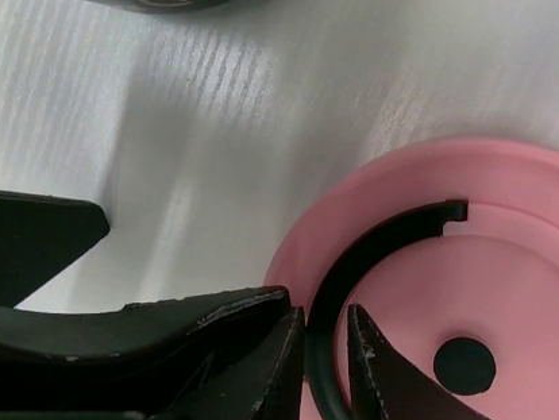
Seen from the camera, the spot at <338, 223> lies at a depth of 14.8 cm.
Of the spot at <141, 235> and the spot at <369, 301>, the camera is closer to the spot at <369, 301>.
The spot at <309, 309> has a depth from the camera of 15.1 cm.
